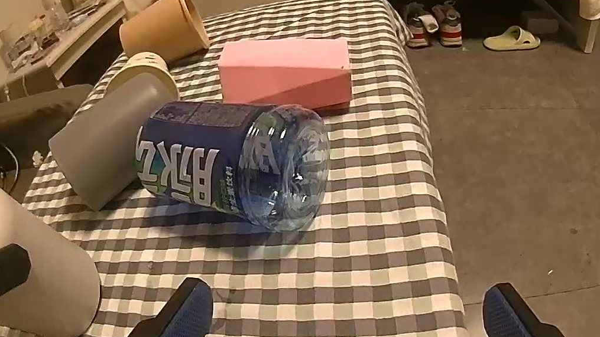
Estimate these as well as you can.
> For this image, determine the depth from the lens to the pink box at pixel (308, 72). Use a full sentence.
The pink box at pixel (308, 72) is at a depth of 9.9 in.
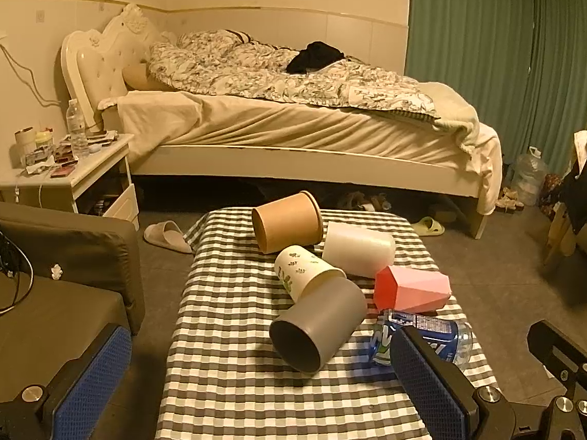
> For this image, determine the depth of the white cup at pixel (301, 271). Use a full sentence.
The white cup at pixel (301, 271) is at a depth of 14.6 in.
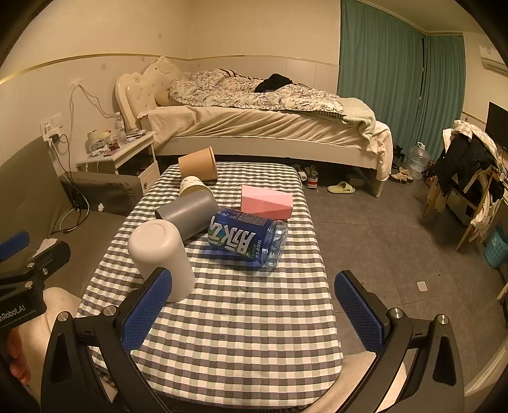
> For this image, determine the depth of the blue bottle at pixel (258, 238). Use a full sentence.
The blue bottle at pixel (258, 238) is at a depth of 10.3 in.
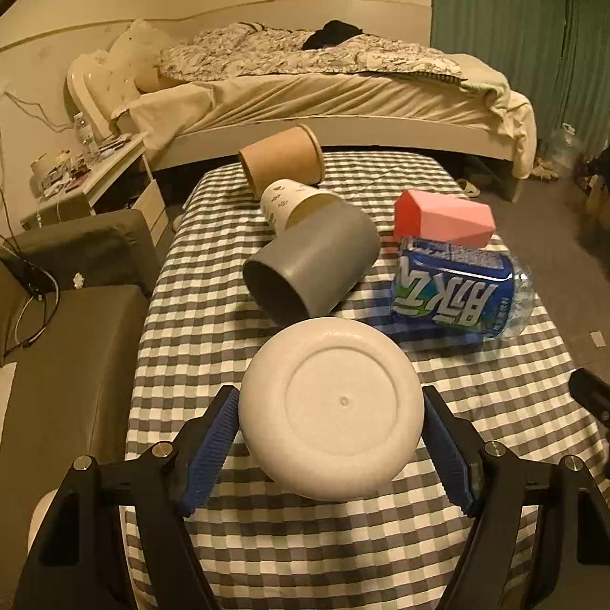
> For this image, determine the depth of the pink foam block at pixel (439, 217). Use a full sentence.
The pink foam block at pixel (439, 217) is at a depth of 9.7 in.
